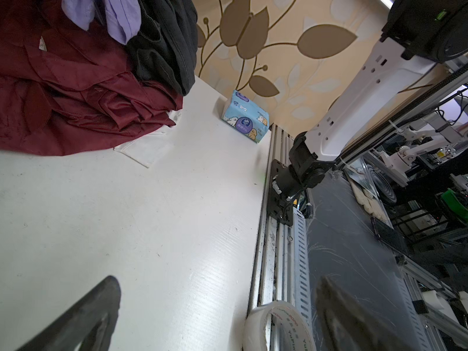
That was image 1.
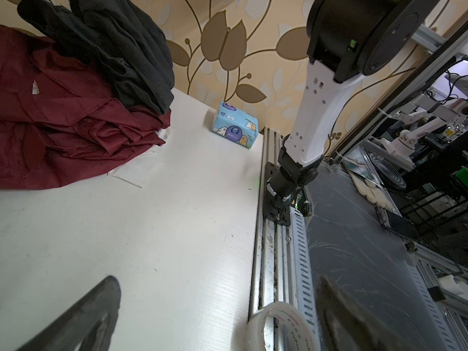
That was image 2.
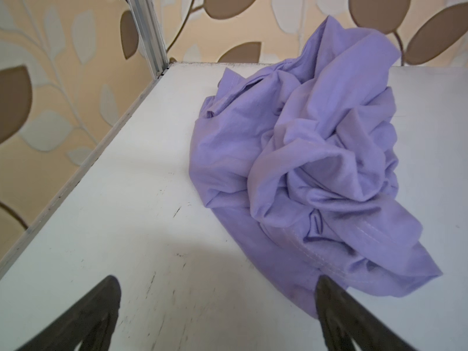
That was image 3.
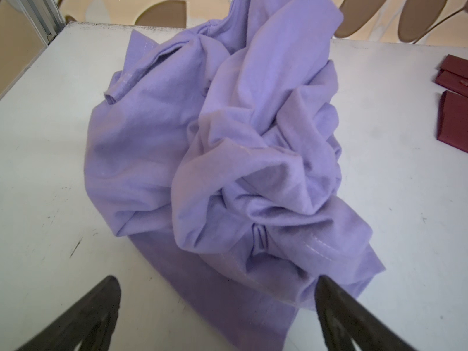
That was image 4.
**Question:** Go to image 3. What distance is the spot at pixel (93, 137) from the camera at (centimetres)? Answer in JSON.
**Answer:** {"answer_cm": 32.0}

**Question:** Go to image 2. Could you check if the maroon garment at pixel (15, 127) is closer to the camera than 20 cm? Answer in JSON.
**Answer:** {"answer": false}

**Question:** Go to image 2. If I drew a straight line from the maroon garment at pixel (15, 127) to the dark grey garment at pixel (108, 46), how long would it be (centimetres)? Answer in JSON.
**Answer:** {"answer_cm": 21.4}

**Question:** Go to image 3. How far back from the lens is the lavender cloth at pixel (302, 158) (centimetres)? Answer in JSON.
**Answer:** {"answer_cm": 13.7}

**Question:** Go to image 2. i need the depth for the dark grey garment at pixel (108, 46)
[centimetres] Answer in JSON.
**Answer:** {"answer_cm": 35.7}

